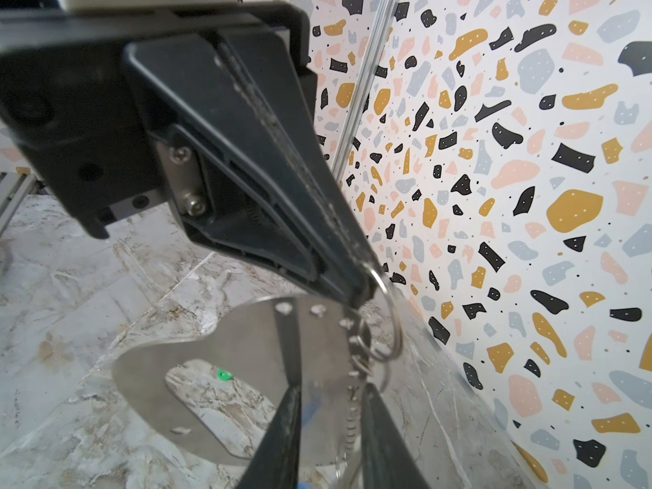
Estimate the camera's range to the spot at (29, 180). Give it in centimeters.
roughly 58 cm
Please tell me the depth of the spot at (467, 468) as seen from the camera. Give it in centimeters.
roughly 40 cm
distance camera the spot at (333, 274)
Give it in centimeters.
roughly 7 cm
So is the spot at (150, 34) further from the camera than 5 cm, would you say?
yes
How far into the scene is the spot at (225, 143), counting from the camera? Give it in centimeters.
roughly 7 cm
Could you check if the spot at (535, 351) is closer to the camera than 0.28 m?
no
